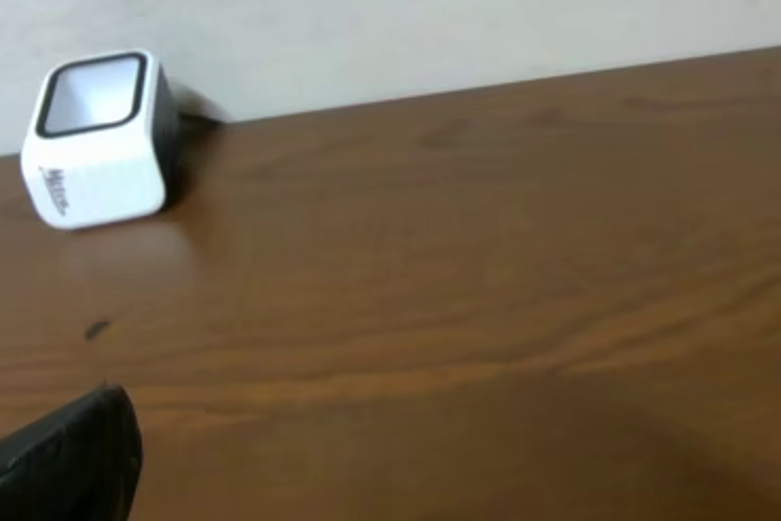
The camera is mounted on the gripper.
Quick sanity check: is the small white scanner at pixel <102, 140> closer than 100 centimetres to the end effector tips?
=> Yes.
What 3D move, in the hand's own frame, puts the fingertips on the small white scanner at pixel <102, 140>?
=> Left: 25.1 centimetres, then down: 8.9 centimetres, then forward: 36.1 centimetres.
